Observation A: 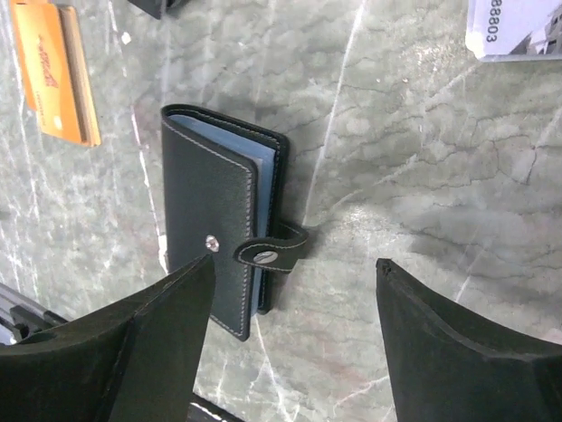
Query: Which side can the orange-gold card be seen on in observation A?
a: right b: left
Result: b
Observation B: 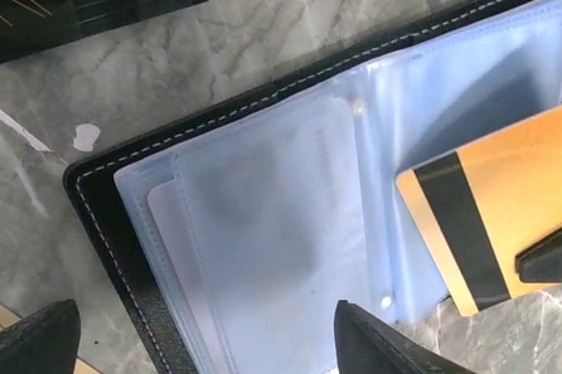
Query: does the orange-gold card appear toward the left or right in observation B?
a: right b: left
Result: a
